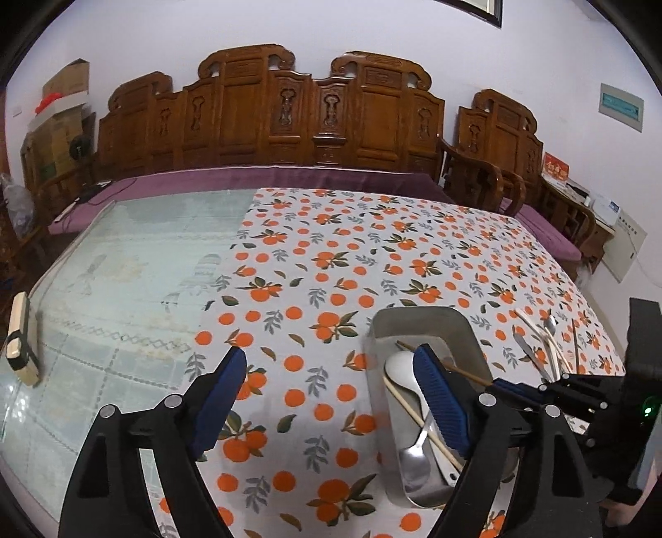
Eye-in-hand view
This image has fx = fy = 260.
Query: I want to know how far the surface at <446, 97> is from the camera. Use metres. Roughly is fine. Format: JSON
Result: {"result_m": 1.01}
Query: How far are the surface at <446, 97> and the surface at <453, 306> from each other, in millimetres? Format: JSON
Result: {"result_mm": 1310}
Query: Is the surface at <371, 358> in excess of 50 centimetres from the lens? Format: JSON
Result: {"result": false}
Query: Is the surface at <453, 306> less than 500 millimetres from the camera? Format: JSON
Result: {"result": true}
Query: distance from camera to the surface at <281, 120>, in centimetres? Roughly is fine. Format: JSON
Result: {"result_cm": 106}
